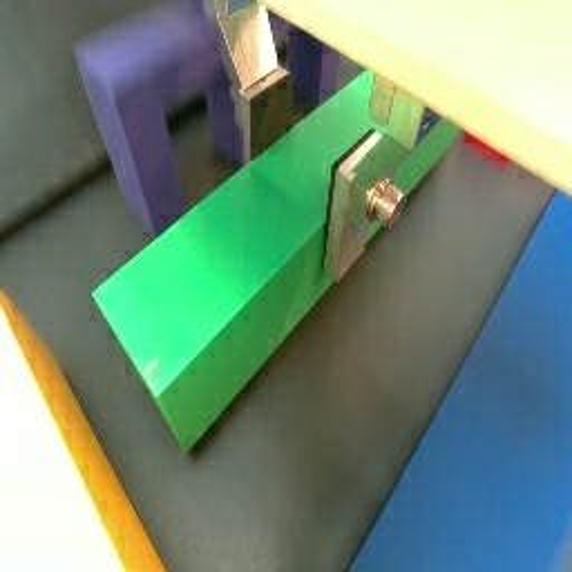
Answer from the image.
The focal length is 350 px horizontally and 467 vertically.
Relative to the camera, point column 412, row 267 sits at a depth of 0.176 meters.
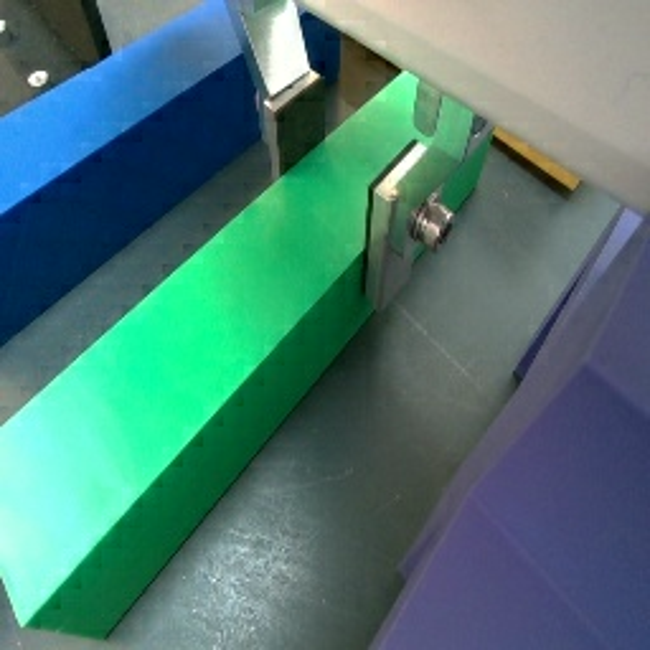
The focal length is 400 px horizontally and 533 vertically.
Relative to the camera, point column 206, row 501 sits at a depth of 0.124 meters.
